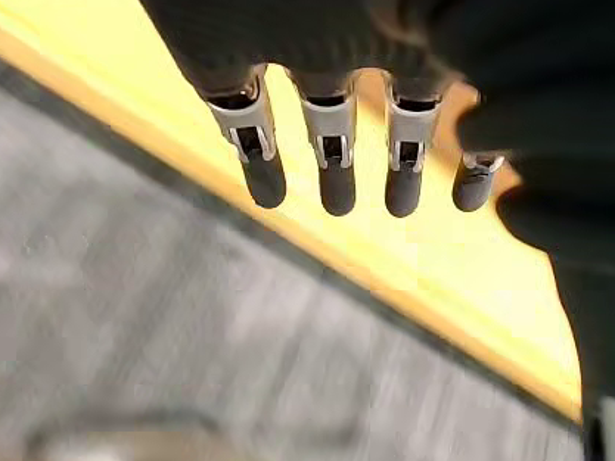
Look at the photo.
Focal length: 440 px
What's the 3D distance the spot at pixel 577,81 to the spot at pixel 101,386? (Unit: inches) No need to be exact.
About 20 inches.
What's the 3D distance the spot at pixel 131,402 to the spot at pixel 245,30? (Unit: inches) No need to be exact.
About 18 inches.
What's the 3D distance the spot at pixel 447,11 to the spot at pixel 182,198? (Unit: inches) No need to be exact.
About 20 inches.
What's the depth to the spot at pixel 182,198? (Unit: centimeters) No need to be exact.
That's 54 centimeters.
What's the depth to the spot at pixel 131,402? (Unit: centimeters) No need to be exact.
Close to 46 centimeters.
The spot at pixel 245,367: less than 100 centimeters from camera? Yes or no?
yes
